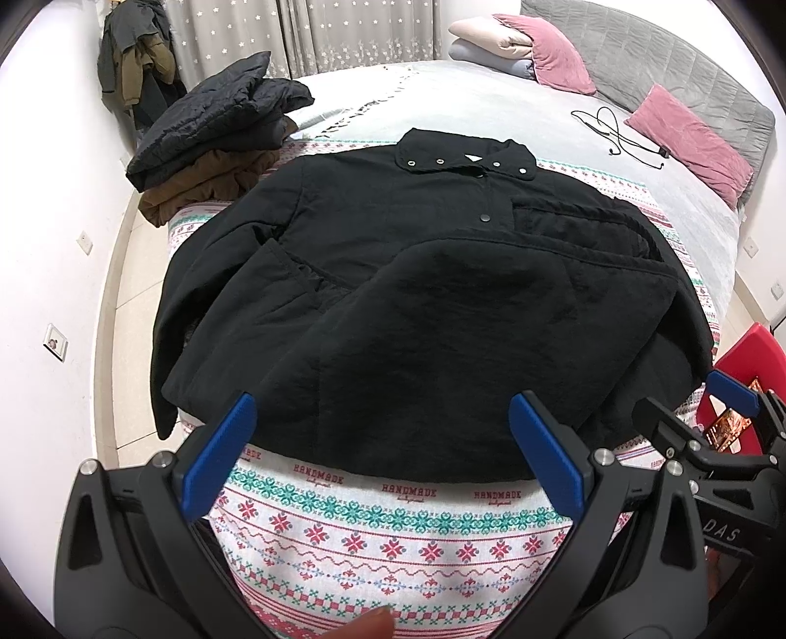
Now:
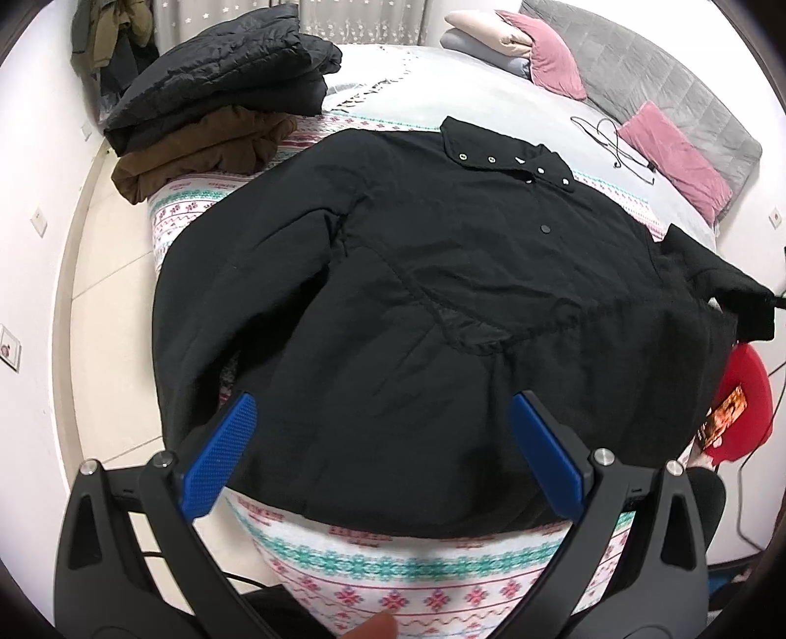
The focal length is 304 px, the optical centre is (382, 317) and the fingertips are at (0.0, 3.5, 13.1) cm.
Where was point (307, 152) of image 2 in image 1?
[266, 179]
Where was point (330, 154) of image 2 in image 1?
[277, 179]
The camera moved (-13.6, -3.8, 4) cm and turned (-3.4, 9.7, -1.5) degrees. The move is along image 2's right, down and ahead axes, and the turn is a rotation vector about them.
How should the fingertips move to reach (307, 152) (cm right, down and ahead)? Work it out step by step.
Match in image 1: (266, 179)
Lens distortion: too large to triangulate
Estimated depth ≈ 27.7 cm
Right of the camera ≈ -7.9 cm
Down from the camera ≈ -17.2 cm
Offset = (right, down, depth) - fingertips = (-7.9, -17.2, 27.7) - (0.0, 3.5, 13.1) = (-7.9, -20.7, 14.6) cm
Between the fingers? no
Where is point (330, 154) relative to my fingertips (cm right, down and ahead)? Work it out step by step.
Match in image 1: (277, 179)
Lens distortion: too large to triangulate
Estimated depth ≈ 28.0 cm
Right of the camera ≈ -5.5 cm
Down from the camera ≈ -16.9 cm
Offset = (right, down, depth) - fingertips = (-5.5, -16.9, 28.0) - (0.0, 3.5, 13.1) = (-5.5, -20.4, 14.9) cm
Between the fingers? no
